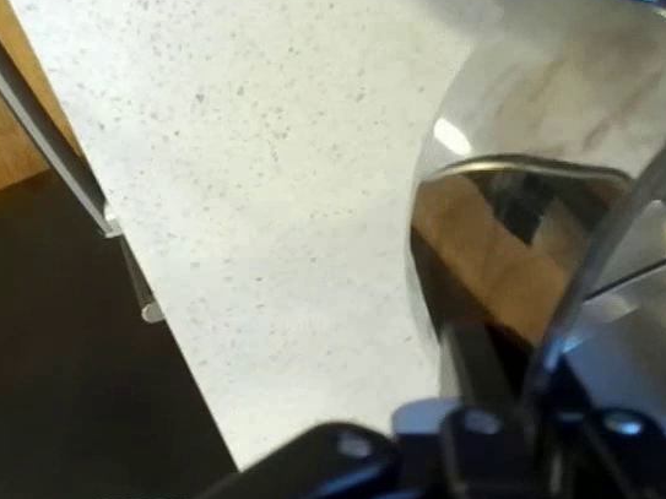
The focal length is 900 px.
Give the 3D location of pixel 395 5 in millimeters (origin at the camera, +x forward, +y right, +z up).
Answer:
(465, 32, 124)

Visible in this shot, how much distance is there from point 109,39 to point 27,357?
0.770 meters

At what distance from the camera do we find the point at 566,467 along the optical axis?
0.128 m

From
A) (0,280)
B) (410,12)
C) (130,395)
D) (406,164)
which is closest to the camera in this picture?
(410,12)

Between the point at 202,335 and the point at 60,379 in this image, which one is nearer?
the point at 202,335

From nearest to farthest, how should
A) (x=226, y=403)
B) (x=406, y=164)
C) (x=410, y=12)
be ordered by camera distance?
(x=410, y=12)
(x=406, y=164)
(x=226, y=403)

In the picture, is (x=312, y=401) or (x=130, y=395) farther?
(x=130, y=395)

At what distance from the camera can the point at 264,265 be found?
0.522 meters

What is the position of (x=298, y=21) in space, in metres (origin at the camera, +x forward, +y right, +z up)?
(0.451, -0.017, 0.113)

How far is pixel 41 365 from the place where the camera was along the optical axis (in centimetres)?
108.6

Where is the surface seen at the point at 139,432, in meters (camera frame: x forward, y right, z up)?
(0.965, -0.209, -0.198)

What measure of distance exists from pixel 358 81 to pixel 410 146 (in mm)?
55

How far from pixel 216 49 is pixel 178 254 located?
0.117m

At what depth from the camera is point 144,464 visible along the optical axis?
3.039 ft

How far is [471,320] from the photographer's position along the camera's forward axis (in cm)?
17.0

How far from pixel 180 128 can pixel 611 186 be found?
0.343 m

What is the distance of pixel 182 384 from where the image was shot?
1.006 metres

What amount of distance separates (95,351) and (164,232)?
0.642 meters

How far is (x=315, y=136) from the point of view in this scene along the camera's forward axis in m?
0.489

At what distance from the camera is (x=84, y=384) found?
1.045m

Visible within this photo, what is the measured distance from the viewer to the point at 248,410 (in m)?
0.582

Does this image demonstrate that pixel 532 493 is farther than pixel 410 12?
No

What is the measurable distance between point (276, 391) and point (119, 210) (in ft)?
0.574
